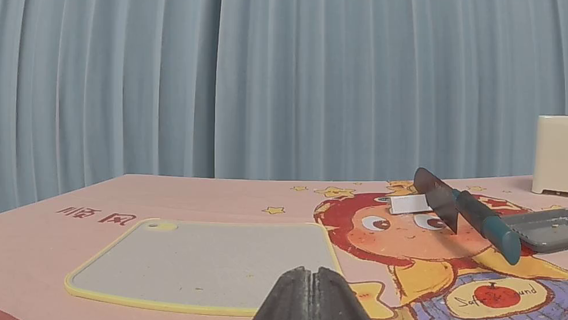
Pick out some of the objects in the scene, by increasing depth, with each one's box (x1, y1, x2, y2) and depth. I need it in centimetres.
1. knife with teal handle: [414, 168, 521, 266], 36.1 cm
2. small white box: [389, 194, 430, 215], 44.8 cm

